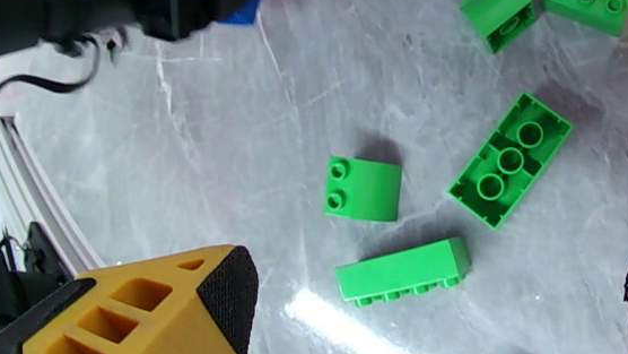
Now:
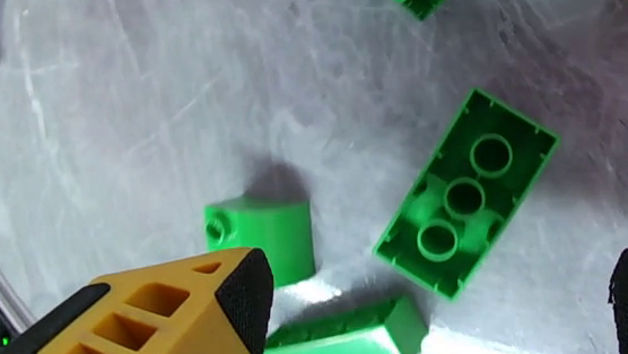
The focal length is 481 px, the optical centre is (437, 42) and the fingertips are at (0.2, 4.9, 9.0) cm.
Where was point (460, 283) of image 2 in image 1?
[501, 217]
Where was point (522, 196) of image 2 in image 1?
[546, 162]
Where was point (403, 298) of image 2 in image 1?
[458, 237]
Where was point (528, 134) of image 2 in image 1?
[553, 123]
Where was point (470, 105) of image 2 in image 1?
[520, 102]
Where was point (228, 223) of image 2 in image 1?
[348, 168]
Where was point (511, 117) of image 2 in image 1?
[544, 112]
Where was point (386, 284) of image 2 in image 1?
[447, 227]
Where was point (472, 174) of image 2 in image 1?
[517, 146]
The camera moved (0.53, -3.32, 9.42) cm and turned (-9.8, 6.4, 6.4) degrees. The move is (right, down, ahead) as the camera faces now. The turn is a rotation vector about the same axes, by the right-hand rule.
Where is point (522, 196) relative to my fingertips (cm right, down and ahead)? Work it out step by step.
In image 1: (546, 162)
Lens distortion: small
With the camera's turn undone = (546, 162) rotated by (9.8, -6.4, -6.4) degrees = (496, 67)
Disparity in y = 67 - 196 = -129 px
Pixels from centre = 67 - 42 = 25 px
Depth = (focal length × move down - pixels from centre × move ahead) / disparity = (481 × (-3.32) - 25 × 9.42) / (-129) = (-1596.92 - 235.5) / (-129) = -1832.42 / (-129) = 14.2 cm
Right of the camera ≈ 2.6 cm
Down from the camera ≈ 4.8 cm
From the fingertips = (right, down, depth) - fingertips = (2.6, 4.8, 14.2) - (0.2, 4.9, 9.0) = (2.4, -0.1, 5.2) cm
Would the fingertips close on that exact spot? no
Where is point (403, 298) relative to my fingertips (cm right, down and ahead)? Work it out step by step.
In image 1: (458, 237)
Lens distortion: too large to triangulate
Estimated depth ≈ 15.8 cm
Right of the camera ≈ -1.3 cm
Down from the camera ≈ 9.4 cm
From the fingertips = (right, down, depth) - fingertips = (-1.3, 9.4, 15.8) - (0.2, 4.9, 9.0) = (-1.5, 4.5, 6.8) cm
Would the fingertips close on that exact spot? no
